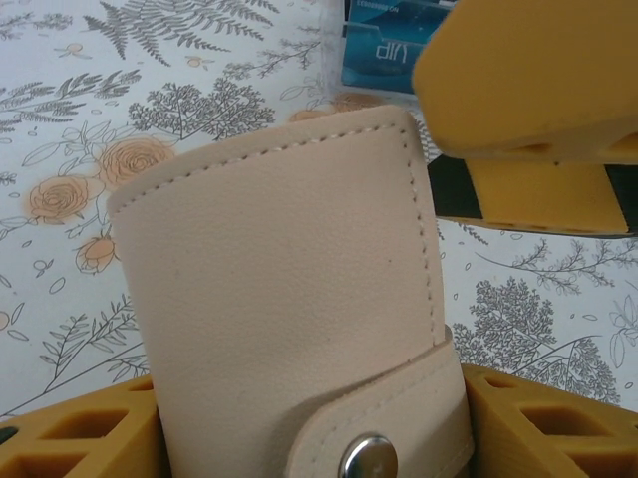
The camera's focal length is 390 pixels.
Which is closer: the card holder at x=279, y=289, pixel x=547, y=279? the card holder at x=279, y=289
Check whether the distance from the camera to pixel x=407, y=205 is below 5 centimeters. no
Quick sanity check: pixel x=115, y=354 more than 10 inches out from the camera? no
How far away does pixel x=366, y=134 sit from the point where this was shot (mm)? approx. 61 millimeters
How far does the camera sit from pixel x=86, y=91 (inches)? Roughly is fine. approx. 9 inches
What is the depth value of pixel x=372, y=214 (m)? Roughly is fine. approx. 0.06 meters
